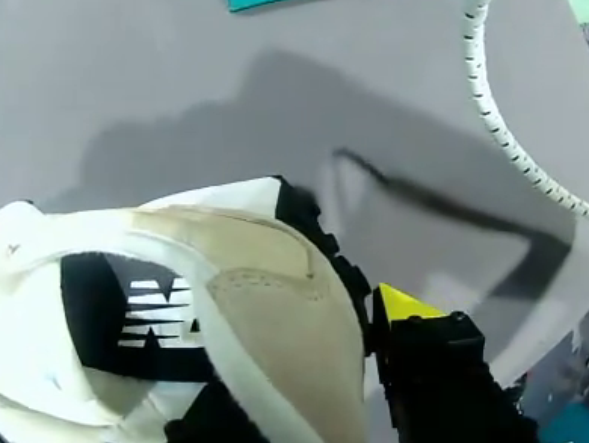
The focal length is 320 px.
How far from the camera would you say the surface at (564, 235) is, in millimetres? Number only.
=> 360
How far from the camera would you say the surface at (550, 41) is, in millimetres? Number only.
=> 333
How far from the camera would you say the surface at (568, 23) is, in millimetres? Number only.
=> 337
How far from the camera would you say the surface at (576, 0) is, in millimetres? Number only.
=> 1153
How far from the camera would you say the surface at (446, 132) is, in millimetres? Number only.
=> 324
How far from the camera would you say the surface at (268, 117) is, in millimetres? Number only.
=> 304
